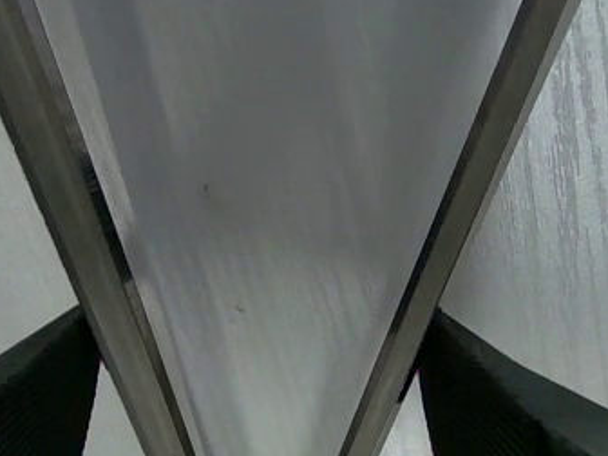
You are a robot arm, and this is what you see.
(1) Between the surface at [123, 20] and the surface at [371, 350], which is at greater depth?
a: the surface at [371, 350]
b: the surface at [123, 20]
Solution: a
(2) Find out if the surface at [199, 28] is farther than 5 centimeters from the camera
a: Yes
b: No
Solution: a
(3) Determine the distance from the surface at [40, 422] to the surface at [145, 254].
a: 5.2 centimeters
b: 9.0 centimeters
Solution: a
(4) What's the range from the camera to the surface at [145, 254]?
a: 3.3 centimeters
b: 32.9 centimeters
c: 7.1 centimeters
d: 15.3 centimeters
Solution: d
(5) Where along the depth axis is the surface at [145, 44], counting from the camera?
a: 13.2 centimeters
b: 6.5 centimeters
Solution: a
